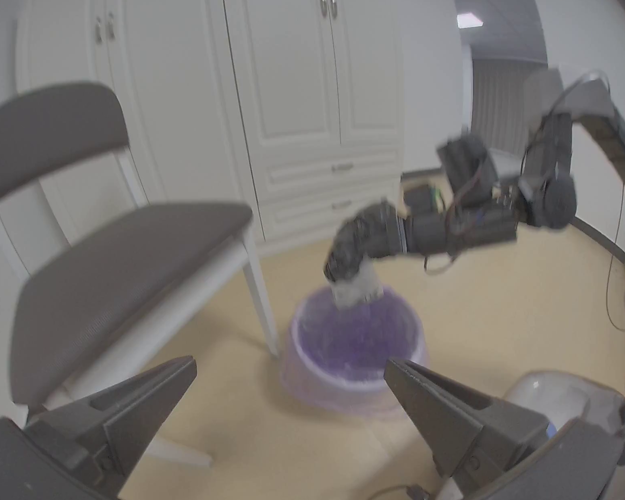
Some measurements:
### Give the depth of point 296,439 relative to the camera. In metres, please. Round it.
0.35

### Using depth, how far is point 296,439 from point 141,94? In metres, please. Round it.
1.05

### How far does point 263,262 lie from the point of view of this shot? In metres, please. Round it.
0.94

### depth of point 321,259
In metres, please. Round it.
0.93

